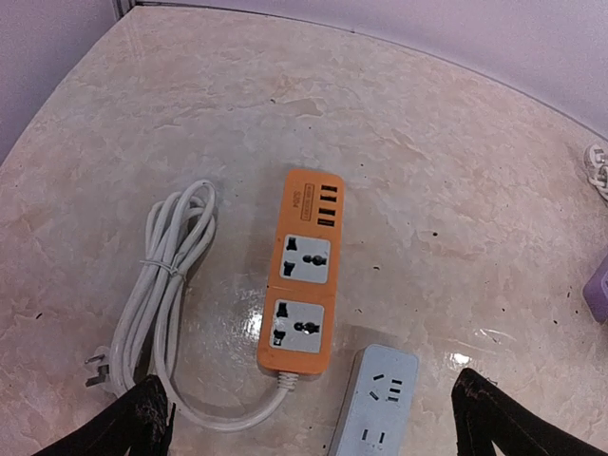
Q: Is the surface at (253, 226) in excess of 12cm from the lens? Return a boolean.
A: True
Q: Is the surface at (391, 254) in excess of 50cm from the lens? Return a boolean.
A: False
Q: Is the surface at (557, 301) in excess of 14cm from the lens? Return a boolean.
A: True
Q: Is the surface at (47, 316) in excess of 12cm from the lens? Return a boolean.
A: True
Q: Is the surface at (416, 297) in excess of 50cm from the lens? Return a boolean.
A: False
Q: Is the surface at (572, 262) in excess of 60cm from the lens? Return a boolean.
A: False
